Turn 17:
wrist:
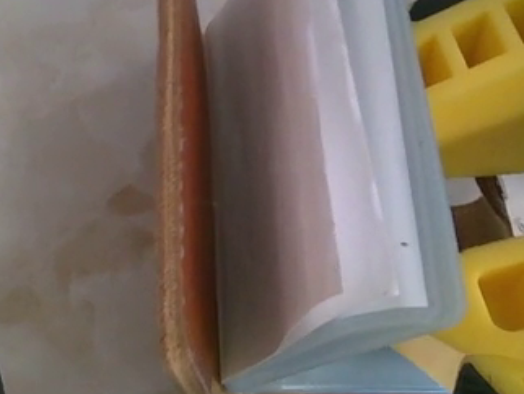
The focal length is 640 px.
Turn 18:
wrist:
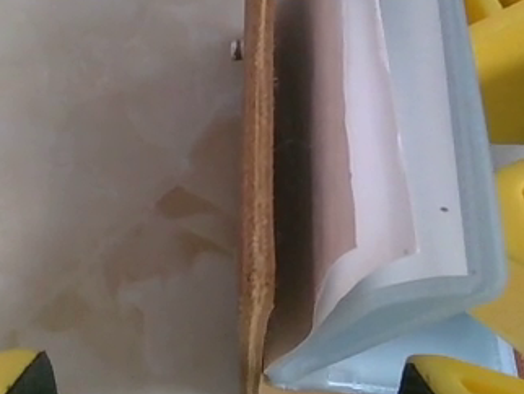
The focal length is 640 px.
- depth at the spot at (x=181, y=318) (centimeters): 14
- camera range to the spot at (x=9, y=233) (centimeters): 12
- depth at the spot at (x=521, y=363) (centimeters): 17
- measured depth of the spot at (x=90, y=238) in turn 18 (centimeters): 13
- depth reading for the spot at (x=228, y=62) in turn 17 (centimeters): 14
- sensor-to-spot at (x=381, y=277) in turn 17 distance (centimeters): 9
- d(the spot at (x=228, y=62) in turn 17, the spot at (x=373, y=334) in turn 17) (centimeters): 7
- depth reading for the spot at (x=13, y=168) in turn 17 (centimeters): 14
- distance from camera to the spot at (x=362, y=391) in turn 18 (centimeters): 14
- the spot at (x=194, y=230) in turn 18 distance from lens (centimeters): 15
